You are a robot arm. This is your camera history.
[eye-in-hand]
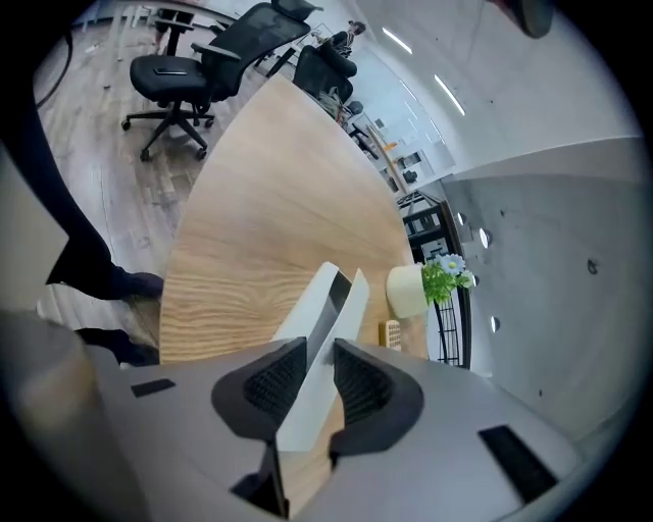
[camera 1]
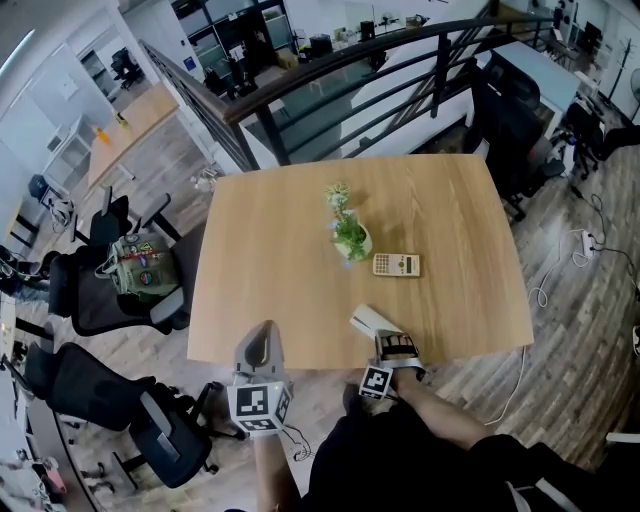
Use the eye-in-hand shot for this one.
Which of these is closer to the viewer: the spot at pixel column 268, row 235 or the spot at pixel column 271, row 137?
Of the spot at pixel column 268, row 235 and the spot at pixel column 271, row 137, the shallower in depth is the spot at pixel column 268, row 235.

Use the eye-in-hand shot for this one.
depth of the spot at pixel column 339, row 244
The spot at pixel column 339, row 244 sits 23.3 centimeters from the camera.

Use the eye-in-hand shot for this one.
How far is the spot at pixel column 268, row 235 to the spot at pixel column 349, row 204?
The 3D distance between the spot at pixel column 268, row 235 and the spot at pixel column 349, row 204 comes to 21.4 centimeters.

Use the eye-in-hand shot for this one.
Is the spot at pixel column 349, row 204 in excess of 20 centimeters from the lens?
Yep

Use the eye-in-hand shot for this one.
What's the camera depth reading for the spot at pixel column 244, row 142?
The distance from the camera to the spot at pixel column 244, row 142 is 14.7 centimeters.

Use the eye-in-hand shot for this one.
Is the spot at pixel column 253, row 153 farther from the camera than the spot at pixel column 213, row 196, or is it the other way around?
Of the spot at pixel column 253, row 153 and the spot at pixel column 213, row 196, the one sitting further away is the spot at pixel column 253, row 153.

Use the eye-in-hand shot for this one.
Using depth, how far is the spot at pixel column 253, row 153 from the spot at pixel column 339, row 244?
As the crow flies, the spot at pixel column 253, row 153 to the spot at pixel column 339, row 244 is 17.0 centimeters.

